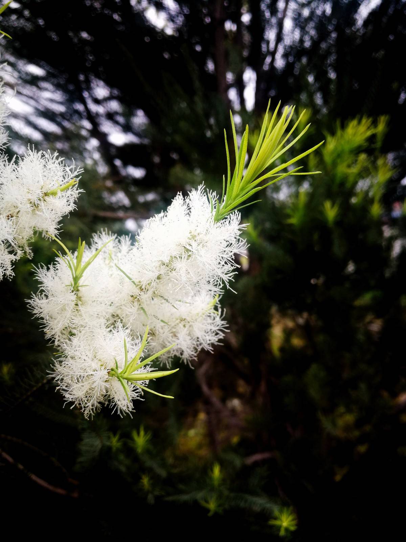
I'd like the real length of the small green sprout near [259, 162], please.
3.8 cm
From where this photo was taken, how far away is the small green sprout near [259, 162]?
9.1 cm
